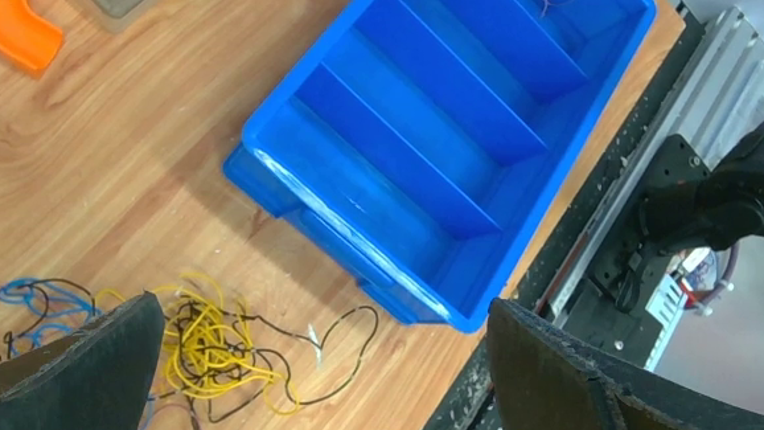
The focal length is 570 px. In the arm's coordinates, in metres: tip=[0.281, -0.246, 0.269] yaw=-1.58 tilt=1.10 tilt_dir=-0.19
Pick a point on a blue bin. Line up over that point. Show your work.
Blue bin: pixel (438, 197)
Spot straight below the gripper: (199, 332)
Offset right in the image ~ 0.173 m
Offset up in the image ~ 0.105 m
Image right, in the arm's axes = (cos(yaw), sin(yaw)) = (cos(-1.58), sin(-1.58)) = (-0.009, -1.000)
Image up, in the arm's axes = (-sin(yaw), cos(yaw)) = (1.000, -0.009)
Move = offset right * image right + offset up * image up = 0.173 * (-0.009, -1.000) + 0.105 * (1.000, -0.009) = (0.103, -0.174) m
Target = tip + move = (0.281, -0.246) + (0.103, -0.174) = (0.384, -0.420) m
Length of the move = sqrt(0.103**2 + (-0.174)**2) = 0.202 m
Lined up before the move (within 0.02 m)? 0.202 >= 0.02, so no
